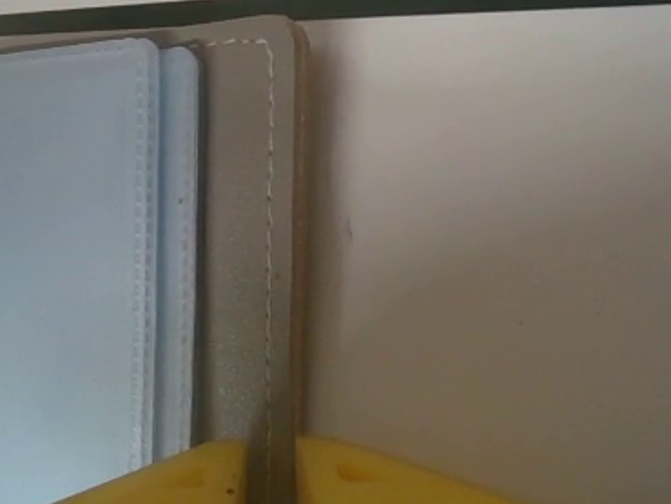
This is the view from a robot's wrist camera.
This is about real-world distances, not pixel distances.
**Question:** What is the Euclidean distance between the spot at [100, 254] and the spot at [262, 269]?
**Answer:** about 2.5 centimeters

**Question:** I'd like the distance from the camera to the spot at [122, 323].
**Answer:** about 9.7 centimeters

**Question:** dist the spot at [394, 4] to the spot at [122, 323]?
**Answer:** about 5.6 centimeters

